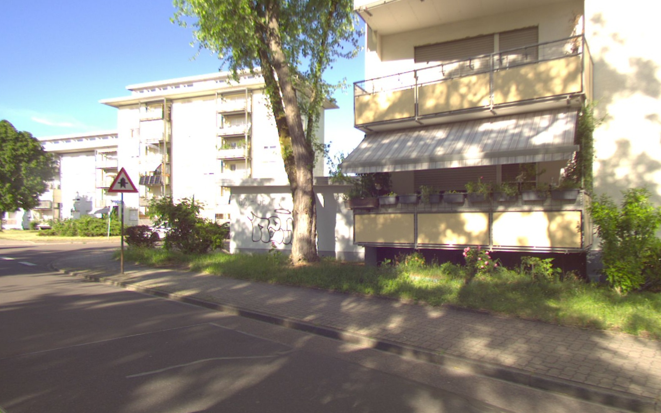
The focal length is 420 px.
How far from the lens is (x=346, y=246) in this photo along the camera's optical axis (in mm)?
13527

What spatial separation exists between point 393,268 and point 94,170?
66703 mm

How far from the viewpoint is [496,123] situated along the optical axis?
28.0 feet

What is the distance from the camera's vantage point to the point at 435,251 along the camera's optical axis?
417 inches

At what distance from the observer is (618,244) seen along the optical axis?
7648mm

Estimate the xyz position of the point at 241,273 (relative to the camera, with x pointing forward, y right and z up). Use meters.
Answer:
(10.62, -2.24, -1.65)

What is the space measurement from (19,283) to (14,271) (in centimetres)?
367

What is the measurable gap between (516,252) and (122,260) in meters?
13.5

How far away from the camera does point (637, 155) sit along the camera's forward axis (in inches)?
335

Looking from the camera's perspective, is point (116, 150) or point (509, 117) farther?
point (116, 150)

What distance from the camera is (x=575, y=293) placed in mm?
6654

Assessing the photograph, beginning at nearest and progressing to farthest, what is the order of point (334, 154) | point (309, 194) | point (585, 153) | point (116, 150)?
point (585, 153)
point (334, 154)
point (309, 194)
point (116, 150)

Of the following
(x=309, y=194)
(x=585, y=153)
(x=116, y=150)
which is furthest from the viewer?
(x=116, y=150)

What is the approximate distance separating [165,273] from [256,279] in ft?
11.3

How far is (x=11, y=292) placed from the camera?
30.7 ft

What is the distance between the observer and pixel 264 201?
1497 centimetres

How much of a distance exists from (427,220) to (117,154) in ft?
211

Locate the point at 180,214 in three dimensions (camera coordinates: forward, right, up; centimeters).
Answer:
(1570, -558, -30)

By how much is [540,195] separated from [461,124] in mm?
2280

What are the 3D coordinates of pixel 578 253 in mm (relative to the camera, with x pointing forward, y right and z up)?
(9189, 5512, -1025)

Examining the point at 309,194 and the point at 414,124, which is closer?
the point at 414,124

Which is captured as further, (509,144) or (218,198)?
(218,198)

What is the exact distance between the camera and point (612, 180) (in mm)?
8673
